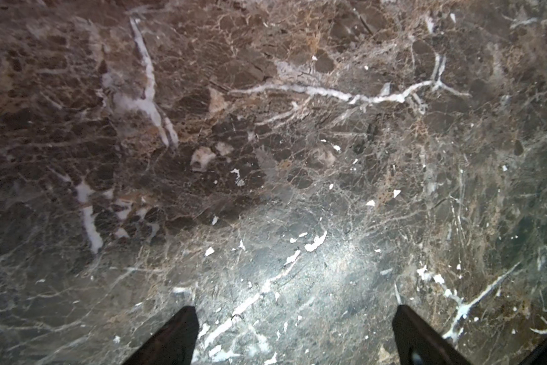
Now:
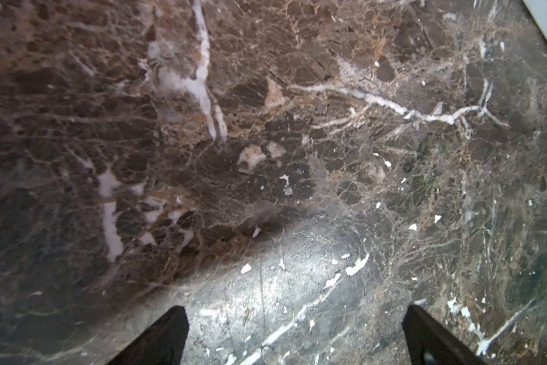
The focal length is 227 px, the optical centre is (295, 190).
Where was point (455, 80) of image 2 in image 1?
[401, 59]
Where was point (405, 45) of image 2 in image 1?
[342, 36]
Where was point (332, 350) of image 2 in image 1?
[299, 317]
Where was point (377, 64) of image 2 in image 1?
[315, 58]
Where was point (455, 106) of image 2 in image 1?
[404, 85]
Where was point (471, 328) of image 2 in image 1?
[447, 294]
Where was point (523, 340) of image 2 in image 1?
[510, 303]
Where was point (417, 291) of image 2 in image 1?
[382, 262]
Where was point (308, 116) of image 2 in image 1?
[251, 115]
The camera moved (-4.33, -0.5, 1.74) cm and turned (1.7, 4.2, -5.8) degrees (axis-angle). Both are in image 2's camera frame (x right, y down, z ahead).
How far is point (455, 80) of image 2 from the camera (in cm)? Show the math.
In image 1: (401, 59)
Lens distortion: small, but non-square pixels can throw off triangulation
Depth ≈ 17.9 cm
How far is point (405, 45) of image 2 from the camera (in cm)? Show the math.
In image 1: (342, 36)
Lens distortion: small, but non-square pixels can throw off triangulation
Depth ≈ 15.7 cm
